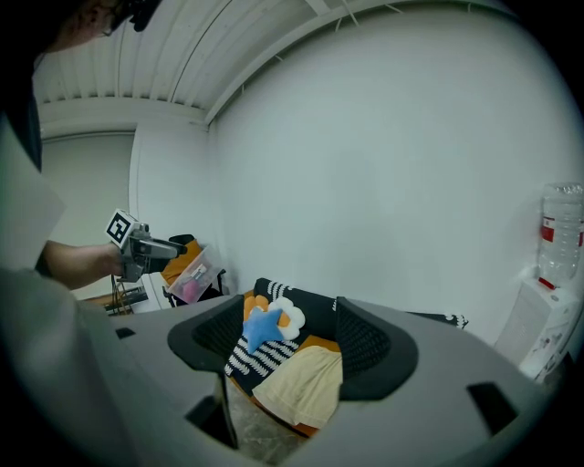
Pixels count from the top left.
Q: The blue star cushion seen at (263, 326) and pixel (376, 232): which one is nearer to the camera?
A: Pixel (376, 232), by the look of it.
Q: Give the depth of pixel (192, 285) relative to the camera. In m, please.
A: Its depth is about 1.102m.
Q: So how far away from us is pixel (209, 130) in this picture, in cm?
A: Pixel (209, 130) sits about 162.6cm away.
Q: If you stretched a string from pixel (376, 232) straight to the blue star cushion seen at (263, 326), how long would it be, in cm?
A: They're about 93.1cm apart.
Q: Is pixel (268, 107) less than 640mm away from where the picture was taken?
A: No.
